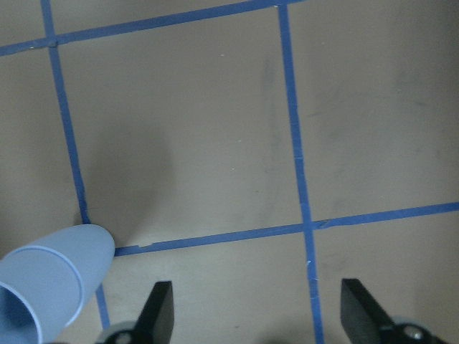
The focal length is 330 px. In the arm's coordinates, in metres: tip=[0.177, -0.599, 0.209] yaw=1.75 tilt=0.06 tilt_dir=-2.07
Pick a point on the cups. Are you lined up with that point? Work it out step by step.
Cups: at (49, 286)
Going straight down, the gripper lands at: (251, 210)
Gap right in the image ≈ -0.153 m
Gap up in the image ≈ -0.032 m
Image right, in the arm's axes = (cos(yaw), sin(yaw)) = (cos(1.75), sin(1.75)) = (-0.178, 0.984)
Image up, in the arm's axes = (-sin(yaw), cos(yaw)) = (-0.984, -0.178)
Move = gap right * image right + gap up * image up = -0.153 * (-0.178, 0.984) + (-0.032) * (-0.984, -0.178) = (0.059, -0.145) m
New position = tip + move = (0.177, -0.599) + (0.059, -0.145) = (0.236, -0.744) m
Length of the move = sqrt(0.059^2 + (-0.145)^2) = 0.157 m
Lined up (within 0.02 m)? 0.157 >= 0.02, so no
